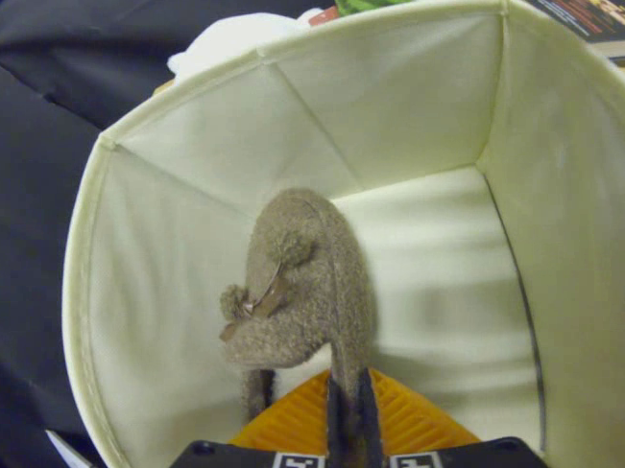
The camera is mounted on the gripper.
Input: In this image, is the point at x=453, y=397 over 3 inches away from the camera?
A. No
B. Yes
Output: B.
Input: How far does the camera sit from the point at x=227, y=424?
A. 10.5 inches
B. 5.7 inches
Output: B.
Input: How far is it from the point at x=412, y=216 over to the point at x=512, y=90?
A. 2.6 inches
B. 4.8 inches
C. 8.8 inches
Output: B.
